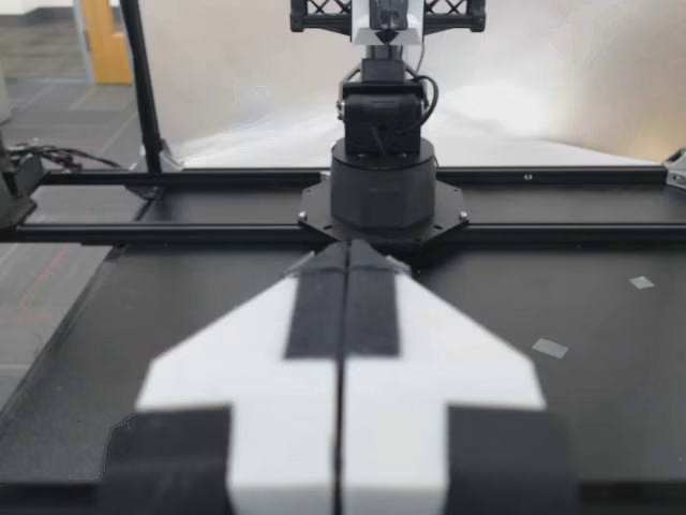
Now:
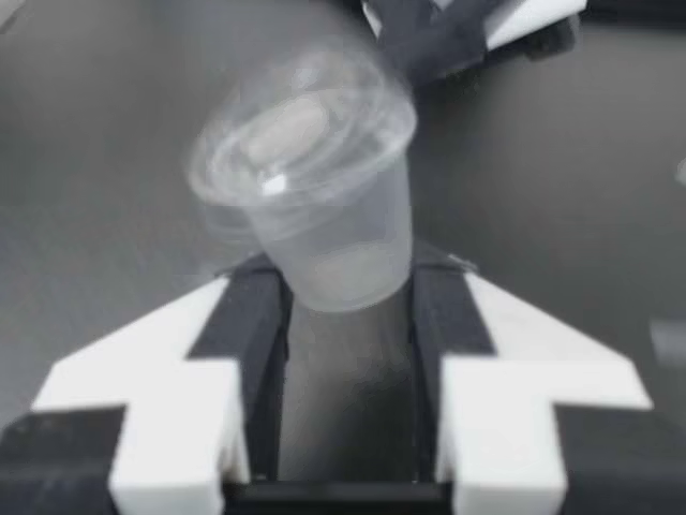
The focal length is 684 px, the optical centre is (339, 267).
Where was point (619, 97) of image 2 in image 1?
[501, 307]
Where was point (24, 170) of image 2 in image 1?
[131, 392]
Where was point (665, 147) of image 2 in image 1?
[531, 336]
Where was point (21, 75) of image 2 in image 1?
[118, 335]
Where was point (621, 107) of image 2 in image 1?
[503, 314]
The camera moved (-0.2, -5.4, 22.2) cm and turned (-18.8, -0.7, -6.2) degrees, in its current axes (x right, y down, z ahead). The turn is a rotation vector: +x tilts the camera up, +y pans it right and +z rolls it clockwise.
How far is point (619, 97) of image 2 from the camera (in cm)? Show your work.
Match in image 1: (501, 307)
Lens distortion: small
Corrected for the turn = (501, 307) rotated by (18.8, 0.7, 6.2) degrees = (522, 97)
Parallax in x = 522 − 619 = -97 px
Pixels from centre = 522 − 339 = 183 px
Depth = (focal length × move right − pixels from centre × move ahead) ÷ parallax = (684 × (-0.2) − 183 × 22.2) ÷ (-97) = (-136.8 − 4062.6) ÷ (-97) = -4199.4 ÷ (-97) = 43.3 cm
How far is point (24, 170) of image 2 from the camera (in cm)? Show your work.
Match in image 1: (131, 392)
Lens distortion: small
Corrected for the turn = (131, 392) rotated by (18.8, 0.7, 6.2) degrees = (140, 143)
Parallax in x = 140 − 24 = 116 px
Pixels from centre = 140 − 339 = -199 px
Depth = (focal length × move right − pixels from centre × move ahead) ÷ parallax = (684 × (-0.2) − (-199) × 22.2) ÷ 116 = (-136.8 − (-4417.8)) ÷ 116 = 4281 ÷ 116 = 36.9 cm
